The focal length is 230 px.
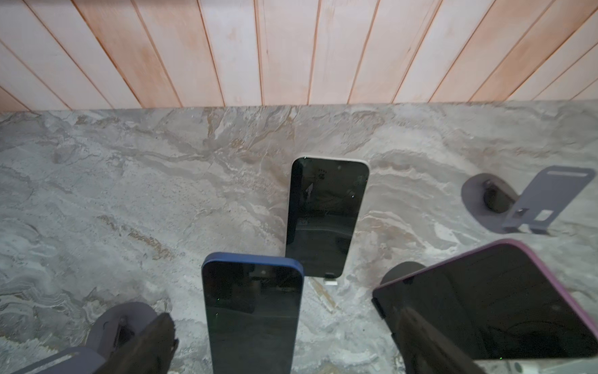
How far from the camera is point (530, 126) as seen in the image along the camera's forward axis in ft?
1.34

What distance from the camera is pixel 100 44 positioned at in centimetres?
28.7

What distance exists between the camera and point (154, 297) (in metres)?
0.26

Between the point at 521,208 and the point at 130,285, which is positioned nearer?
the point at 130,285

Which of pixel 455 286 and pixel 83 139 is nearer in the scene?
pixel 455 286

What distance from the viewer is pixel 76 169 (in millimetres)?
323

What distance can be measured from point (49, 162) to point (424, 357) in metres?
0.50

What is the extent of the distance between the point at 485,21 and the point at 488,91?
134 mm

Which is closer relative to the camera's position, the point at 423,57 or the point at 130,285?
the point at 130,285

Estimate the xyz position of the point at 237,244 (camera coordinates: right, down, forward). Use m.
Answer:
(-0.083, 0.071, 0.294)

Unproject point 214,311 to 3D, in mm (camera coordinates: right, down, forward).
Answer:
(-64, 87, 164)

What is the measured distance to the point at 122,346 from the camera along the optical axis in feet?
0.78

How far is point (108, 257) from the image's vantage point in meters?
0.28

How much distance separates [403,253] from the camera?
1.002ft

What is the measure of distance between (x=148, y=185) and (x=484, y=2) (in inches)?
19.20

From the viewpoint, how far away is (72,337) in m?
0.24

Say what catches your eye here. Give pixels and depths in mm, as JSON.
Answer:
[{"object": "blue phone", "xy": [252, 318], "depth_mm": 168}]

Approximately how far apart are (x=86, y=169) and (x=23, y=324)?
0.19 m
